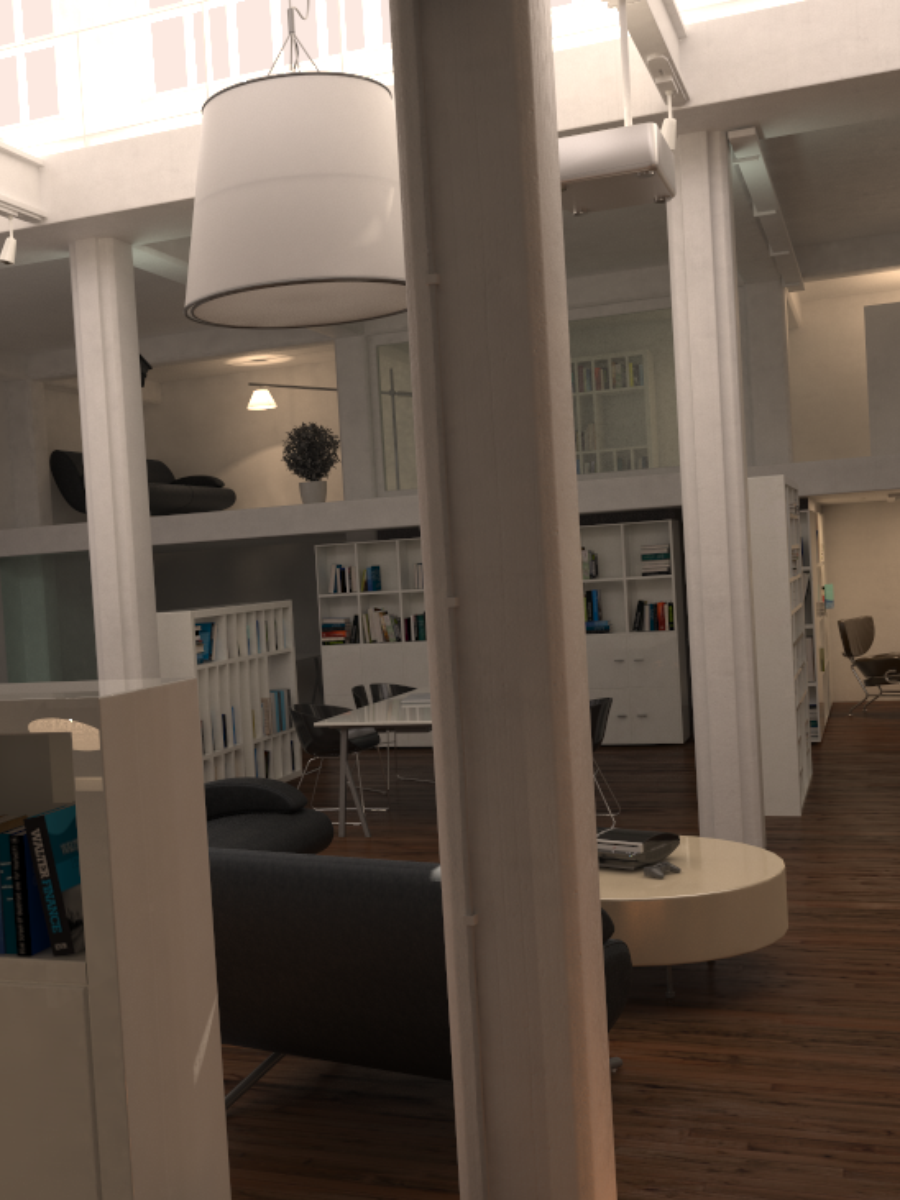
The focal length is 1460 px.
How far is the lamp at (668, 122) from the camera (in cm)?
892.3
